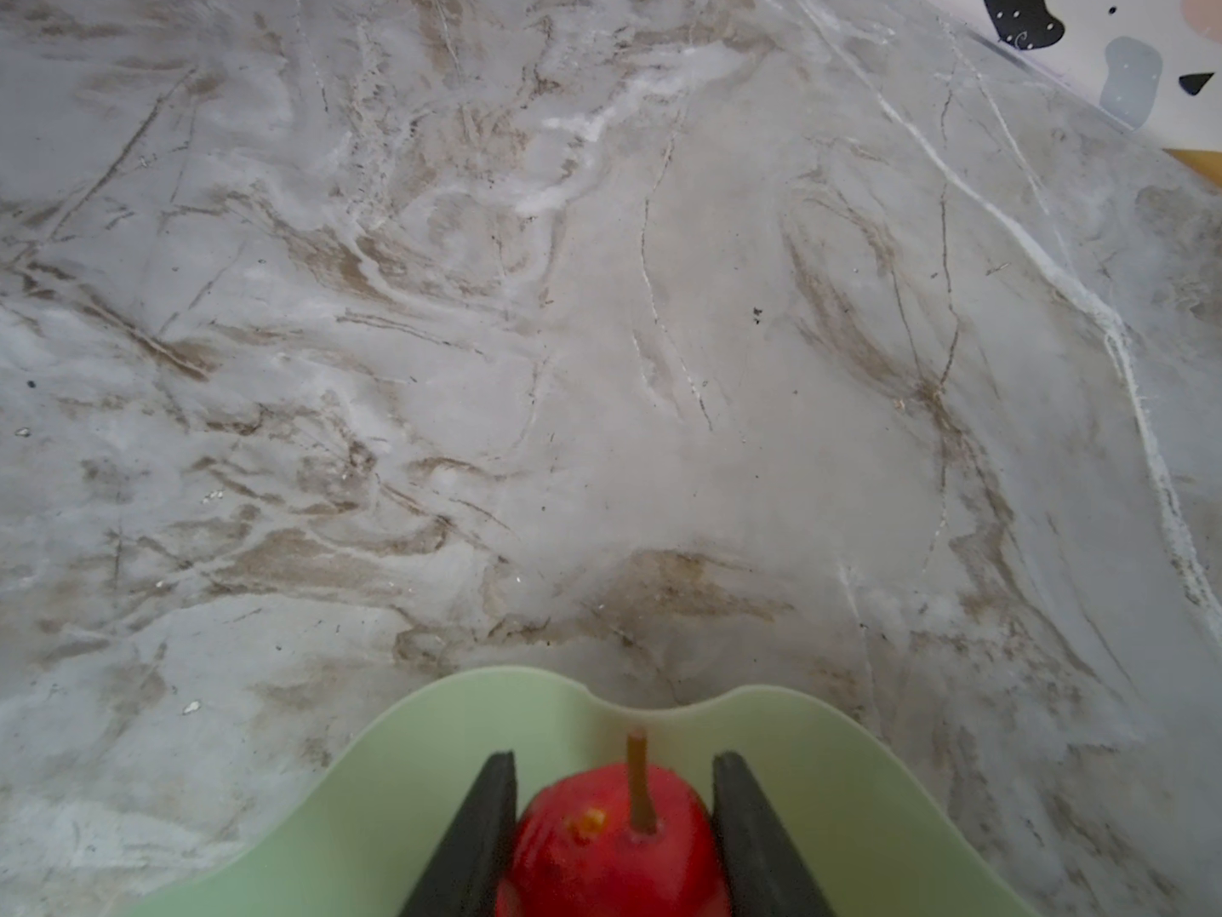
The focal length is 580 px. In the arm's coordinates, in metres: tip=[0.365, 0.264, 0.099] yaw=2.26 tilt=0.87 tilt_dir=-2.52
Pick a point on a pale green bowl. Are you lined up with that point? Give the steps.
Pale green bowl: at (296, 911)
Going straight down, the gripper lands at: (608, 784)
Gap right in the image ≈ -0.055 m
Gap up in the image ≈ -0.022 m
Image right, in the arm's axes = (cos(yaw), sin(yaw)) = (cos(2.26), sin(2.26)) = (-0.636, 0.772)
Image up, in the arm's axes = (-sin(yaw), cos(yaw)) = (-0.772, -0.636)
Move = gap right × image right + gap up × image up = -0.055 × (-0.636, 0.772) + (-0.022) × (-0.772, -0.636) = (0.052, -0.028) m
New position = tip + move = (0.365, 0.264) + (0.052, -0.028) = (0.417, 0.236) m
Length of the move = √(0.052² + (-0.028)²) = 0.059 m
Lined up (within 0.02 m)? 0.059 ≥ 0.02, so no
